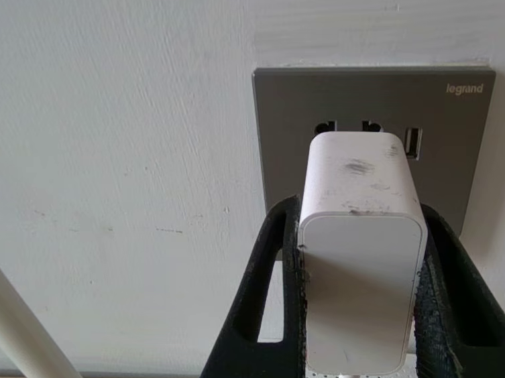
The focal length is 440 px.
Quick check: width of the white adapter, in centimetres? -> 2.9
